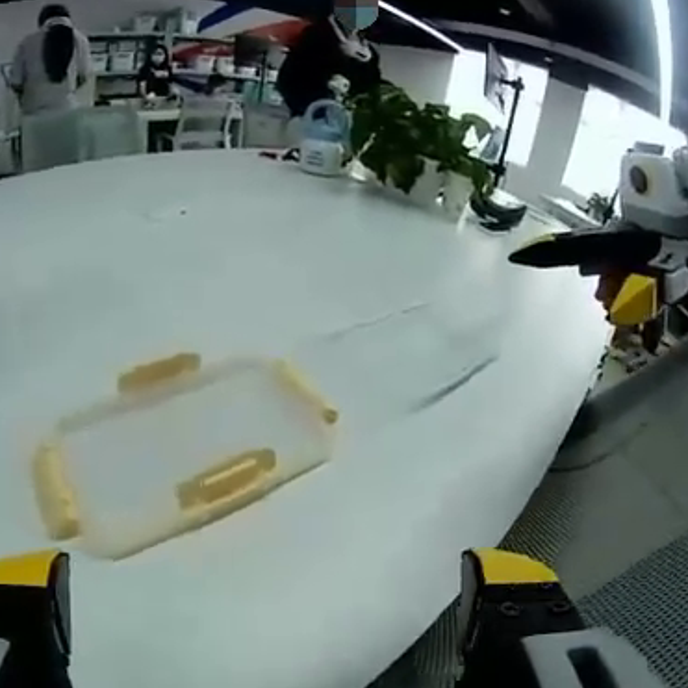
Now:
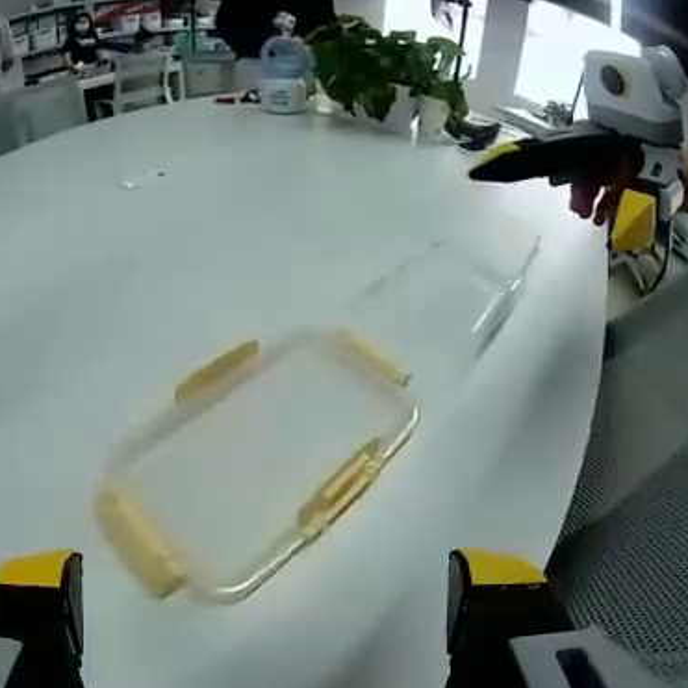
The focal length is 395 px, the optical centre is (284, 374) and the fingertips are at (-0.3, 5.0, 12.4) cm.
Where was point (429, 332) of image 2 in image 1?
[375, 382]
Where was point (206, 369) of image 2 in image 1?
[146, 368]
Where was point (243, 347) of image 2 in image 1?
[181, 357]
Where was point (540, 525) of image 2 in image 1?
[430, 560]
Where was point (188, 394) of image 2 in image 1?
[127, 387]
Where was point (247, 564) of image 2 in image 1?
[134, 530]
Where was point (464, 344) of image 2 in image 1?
[405, 397]
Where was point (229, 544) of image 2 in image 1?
[124, 509]
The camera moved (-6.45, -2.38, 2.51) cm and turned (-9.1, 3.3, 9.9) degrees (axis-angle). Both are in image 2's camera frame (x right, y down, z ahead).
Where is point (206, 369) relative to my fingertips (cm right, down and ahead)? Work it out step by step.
In image 1: (146, 368)
Lens distortion: small
With the camera's turn undone = (146, 368) rotated by (9.1, -3.3, -9.9) degrees = (114, 331)
Shift in x = 114 - 206 = -92 px
Pixels from centre = 114 - 284 = -170 px
Depth = (focal length × move right - pixels from centre × move ahead) / shift = (395 × (-6.45) - (-170) × 2.51) / (-92) = (-2547.75 - (-426.7)) / (-92) = -2121.05 / (-92) = 23.1 cm
Right of the camera = (x - centre x) × depth / focal length = (206 - 284) × 23.1 / 395 = -4.6 cm
Down from the camera = (y - centre y) × depth / focal length = (369 - 374) × 23.1 / 395 = -0.3 cm
Offset = (right, down, depth) - fingertips = (-4.6, -0.3, 23.1) - (-0.3, 5.0, 12.4) = (-4.3, -5.3, 10.7) cm
Between the fingers? no
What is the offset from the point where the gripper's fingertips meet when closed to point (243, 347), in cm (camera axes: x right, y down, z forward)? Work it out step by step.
In image 1: (181, 357)
Lens distortion: small
With the camera's turn undone = (181, 357) rotated by (9.1, -3.3, -9.9) degrees = (148, 313)
Shift in x = 148 - 243 = -95 px
Pixels from centre = 148 - 284 = -136 px
Depth = (focal length × move right - pixels from centre × move ahead) / shift = (395 × (-6.45) - (-136) × 2.51) / (-95) = (-2547.75 - (-341.36)) / (-95) = -2206.39 / (-95) = 23.2 cm
Right of the camera = (x - centre x) × depth / focal length = (243 - 284) × 23.2 / 395 = -2.4 cm
Down from the camera = (y - centre y) × depth / focal length = (347 - 374) × 23.2 / 395 = -1.6 cm
Offset = (right, down, depth) - fingertips = (-2.4, -1.6, 23.2) - (-0.3, 5.0, 12.4) = (-2.1, -6.6, 10.8) cm
Between the fingers? no
